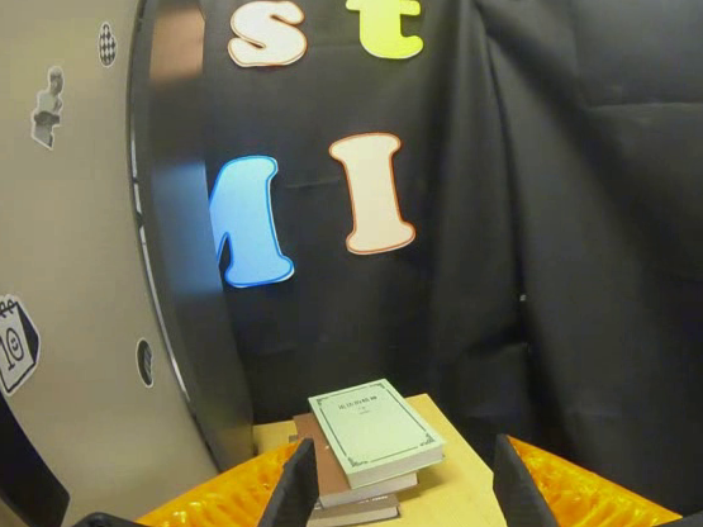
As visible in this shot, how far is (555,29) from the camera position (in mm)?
704

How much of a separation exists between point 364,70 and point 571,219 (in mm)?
601

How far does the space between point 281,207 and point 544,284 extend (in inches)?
23.98

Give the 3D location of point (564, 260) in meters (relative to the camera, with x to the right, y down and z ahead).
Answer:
(0.465, -0.012, 0.805)

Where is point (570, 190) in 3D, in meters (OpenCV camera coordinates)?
(0.469, -0.186, 0.777)

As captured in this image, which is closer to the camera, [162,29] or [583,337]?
[162,29]

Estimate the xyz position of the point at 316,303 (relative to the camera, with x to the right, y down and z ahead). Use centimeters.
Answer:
(-7.6, 9.6, 85.8)

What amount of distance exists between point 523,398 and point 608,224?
1.750 ft

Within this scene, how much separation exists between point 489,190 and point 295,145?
45.5cm

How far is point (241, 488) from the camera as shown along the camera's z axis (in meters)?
0.103

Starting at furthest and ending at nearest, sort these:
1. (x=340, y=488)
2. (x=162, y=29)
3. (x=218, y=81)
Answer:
(x=218, y=81) → (x=340, y=488) → (x=162, y=29)

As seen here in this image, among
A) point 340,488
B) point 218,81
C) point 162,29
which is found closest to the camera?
point 162,29

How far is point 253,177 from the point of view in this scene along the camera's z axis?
2.583 ft

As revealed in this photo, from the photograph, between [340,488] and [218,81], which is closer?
[340,488]

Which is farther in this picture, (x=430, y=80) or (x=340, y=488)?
(x=430, y=80)

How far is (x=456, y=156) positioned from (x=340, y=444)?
72.2 cm

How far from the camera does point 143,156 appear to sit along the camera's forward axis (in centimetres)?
30.9

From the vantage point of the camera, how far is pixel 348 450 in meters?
0.559

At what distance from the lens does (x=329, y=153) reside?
83.5 cm

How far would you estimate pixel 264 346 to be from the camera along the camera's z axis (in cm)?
83.0

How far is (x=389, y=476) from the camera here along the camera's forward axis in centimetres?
53.1

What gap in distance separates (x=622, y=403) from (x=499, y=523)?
46.1 centimetres

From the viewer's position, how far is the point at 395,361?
36.24 inches
